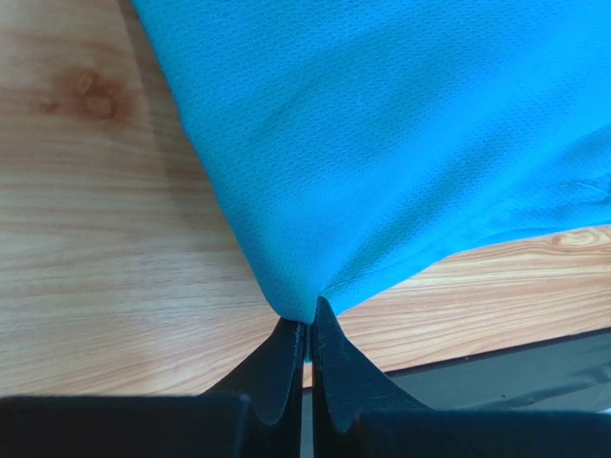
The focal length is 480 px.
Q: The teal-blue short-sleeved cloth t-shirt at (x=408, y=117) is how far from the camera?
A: 0.123 m
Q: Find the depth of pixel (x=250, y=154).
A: 0.110 m
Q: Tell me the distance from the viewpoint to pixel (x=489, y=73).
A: 0.127 m
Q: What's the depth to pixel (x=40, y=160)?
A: 0.098 m
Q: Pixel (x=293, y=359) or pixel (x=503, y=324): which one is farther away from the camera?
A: pixel (x=503, y=324)
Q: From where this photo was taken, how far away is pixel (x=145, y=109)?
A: 0.101 m
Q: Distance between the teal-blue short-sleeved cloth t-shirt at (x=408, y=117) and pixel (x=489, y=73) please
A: 0.026 m
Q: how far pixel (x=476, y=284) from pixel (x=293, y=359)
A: 0.131 m
